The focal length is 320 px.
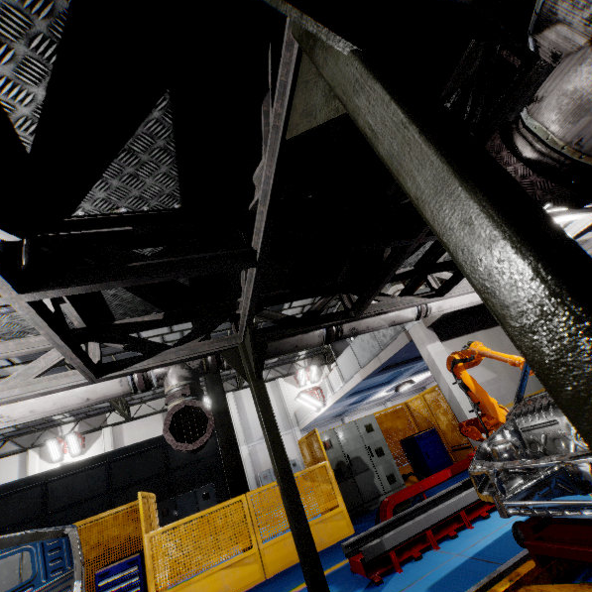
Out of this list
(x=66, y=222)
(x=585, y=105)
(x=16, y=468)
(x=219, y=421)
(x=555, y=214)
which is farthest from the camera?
(x=16, y=468)

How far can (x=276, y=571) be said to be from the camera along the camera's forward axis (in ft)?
20.0

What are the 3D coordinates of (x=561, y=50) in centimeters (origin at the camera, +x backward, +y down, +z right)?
(-138, -105, 113)

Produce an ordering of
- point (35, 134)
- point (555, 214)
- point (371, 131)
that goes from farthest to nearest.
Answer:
1. point (555, 214)
2. point (35, 134)
3. point (371, 131)

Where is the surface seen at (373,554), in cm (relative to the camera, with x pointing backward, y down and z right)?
(-412, 342, 102)

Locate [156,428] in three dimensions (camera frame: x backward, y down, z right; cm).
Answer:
(-2132, 903, -950)

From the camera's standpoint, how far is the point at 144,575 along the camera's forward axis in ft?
20.5

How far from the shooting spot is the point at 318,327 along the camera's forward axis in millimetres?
5242

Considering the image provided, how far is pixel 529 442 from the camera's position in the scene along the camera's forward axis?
3.49 meters

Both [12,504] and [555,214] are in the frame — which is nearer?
[555,214]

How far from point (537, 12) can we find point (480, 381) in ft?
32.3

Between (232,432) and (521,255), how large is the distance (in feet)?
27.9

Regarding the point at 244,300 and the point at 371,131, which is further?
the point at 244,300

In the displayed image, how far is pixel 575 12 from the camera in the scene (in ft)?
4.17

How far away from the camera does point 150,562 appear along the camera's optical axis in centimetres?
577

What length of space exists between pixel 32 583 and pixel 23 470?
23335 mm

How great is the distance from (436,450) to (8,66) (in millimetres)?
11143

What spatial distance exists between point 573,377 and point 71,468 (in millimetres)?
15176

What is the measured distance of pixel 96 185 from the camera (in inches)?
109

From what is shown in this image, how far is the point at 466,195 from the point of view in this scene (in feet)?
2.88

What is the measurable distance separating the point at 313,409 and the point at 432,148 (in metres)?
19.3

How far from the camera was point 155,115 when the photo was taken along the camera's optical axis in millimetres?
2463

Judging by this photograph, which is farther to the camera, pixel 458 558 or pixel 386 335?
pixel 386 335
